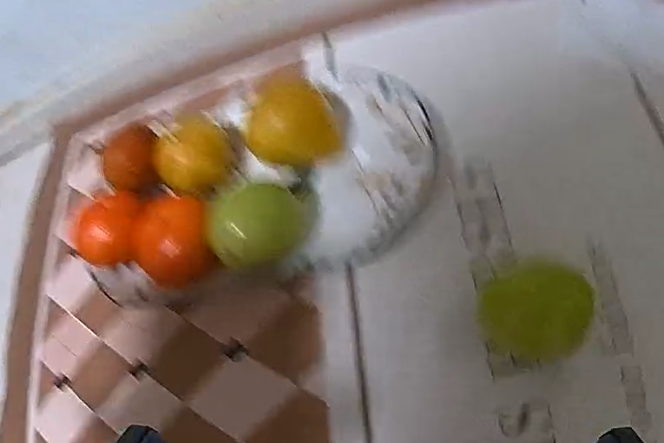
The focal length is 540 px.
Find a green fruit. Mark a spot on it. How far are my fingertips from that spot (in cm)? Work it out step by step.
Where the fingertips would meet: pixel (382, 428), depth ≈ 12.9 cm
Green fruit: pixel (535, 309), depth ≈ 25.5 cm
Ahead = object depth − fingertip depth = 25.5 − 12.9 = 12.6 cm
Right of the fingertips ≈ 7.6 cm
Down from the fingertips ≈ -2.2 cm
Distance = √(ahead² + right² + down²) = √(12.6² + 7.6² + (-2.2)²) = 14.9 cm
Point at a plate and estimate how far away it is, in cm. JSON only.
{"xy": [413, 177], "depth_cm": 33.2}
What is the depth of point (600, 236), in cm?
30.4
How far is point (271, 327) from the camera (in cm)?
33.9
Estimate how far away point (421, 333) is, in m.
0.310
